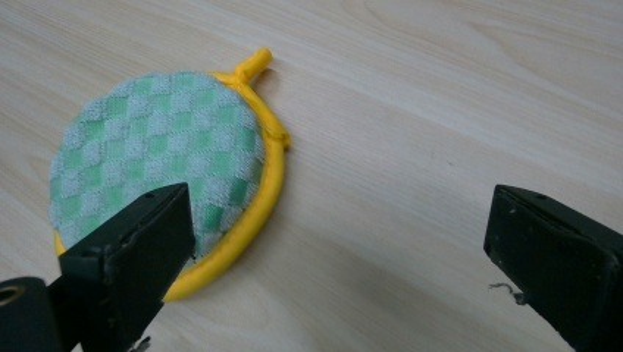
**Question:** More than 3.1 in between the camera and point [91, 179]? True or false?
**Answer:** true

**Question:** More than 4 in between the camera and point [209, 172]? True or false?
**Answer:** true

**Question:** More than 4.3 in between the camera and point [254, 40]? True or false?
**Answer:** true

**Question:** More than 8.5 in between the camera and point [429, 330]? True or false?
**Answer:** false

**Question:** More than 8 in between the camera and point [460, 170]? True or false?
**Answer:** false

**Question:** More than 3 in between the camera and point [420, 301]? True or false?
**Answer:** true

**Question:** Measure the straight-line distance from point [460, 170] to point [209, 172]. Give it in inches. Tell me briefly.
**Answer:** A straight line from point [460, 170] to point [209, 172] would be 4.8 in long.

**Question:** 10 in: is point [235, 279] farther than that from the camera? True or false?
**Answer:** false

